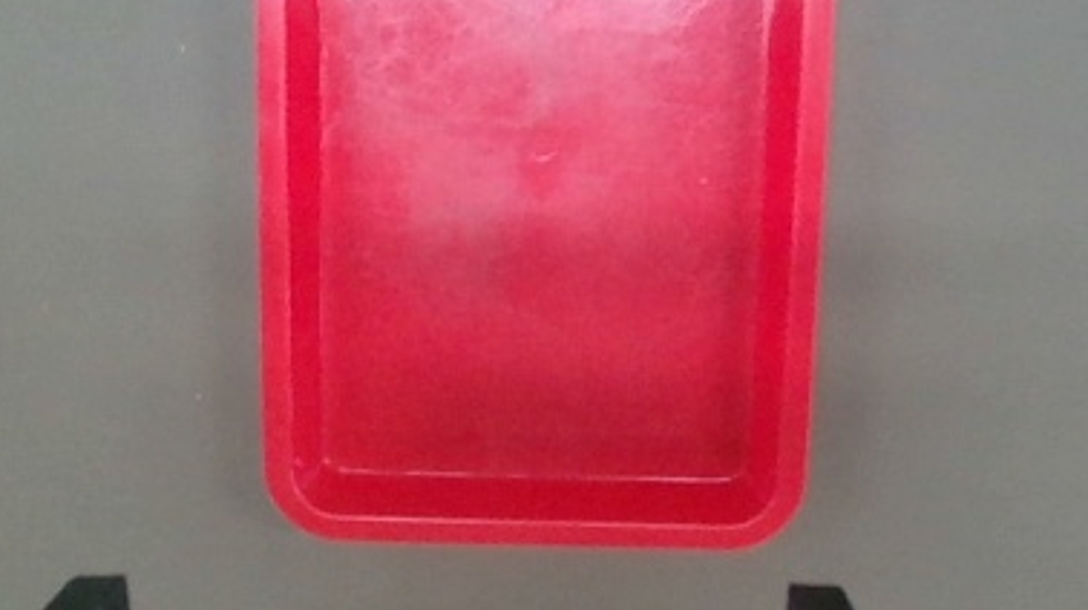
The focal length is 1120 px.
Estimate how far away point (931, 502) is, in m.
0.57
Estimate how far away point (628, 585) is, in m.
0.58
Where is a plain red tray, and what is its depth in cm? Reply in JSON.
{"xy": [545, 61], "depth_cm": 54.1}
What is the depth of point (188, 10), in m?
0.54
